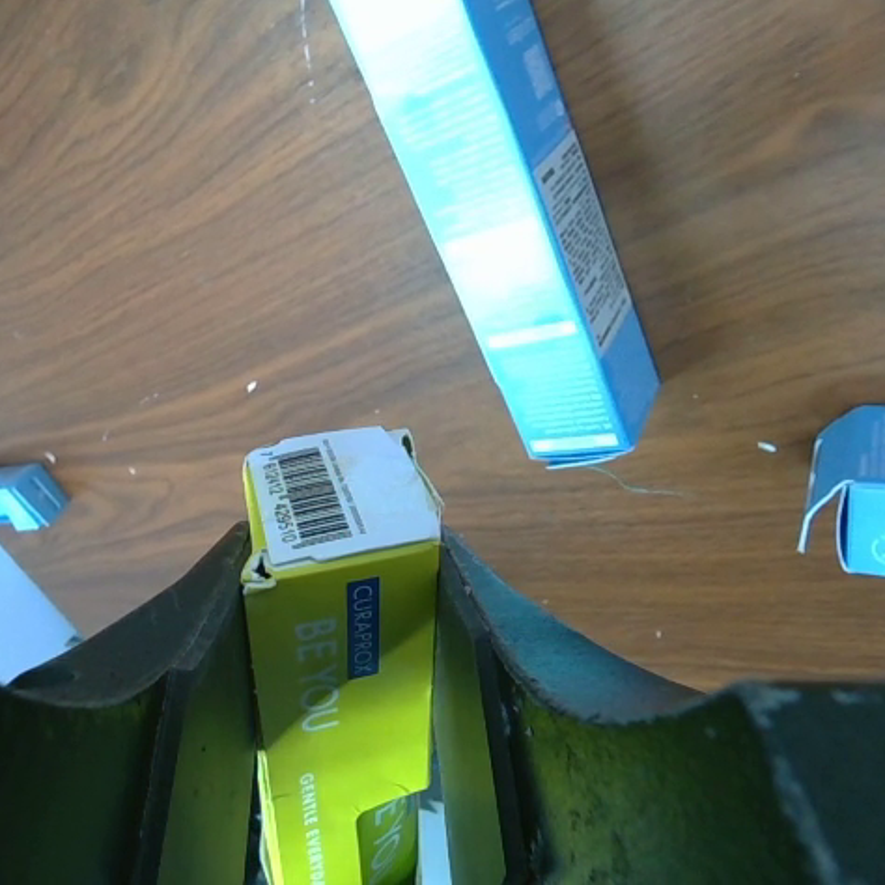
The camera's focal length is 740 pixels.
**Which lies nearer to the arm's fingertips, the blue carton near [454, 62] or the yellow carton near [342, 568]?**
closer: the yellow carton

